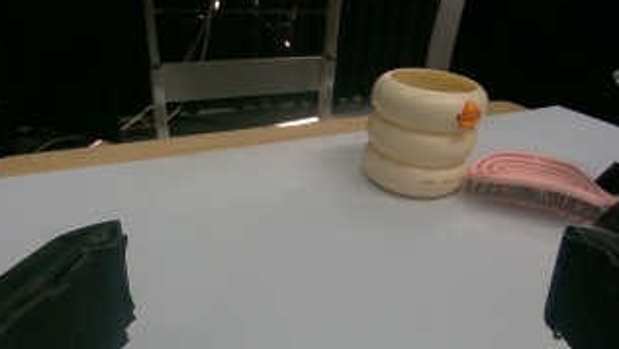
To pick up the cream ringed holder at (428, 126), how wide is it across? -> I'd say 9.7cm.
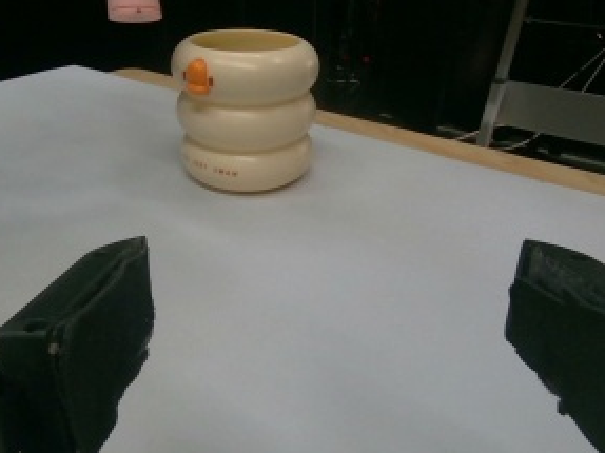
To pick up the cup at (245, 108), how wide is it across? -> I'd say 9.7cm.
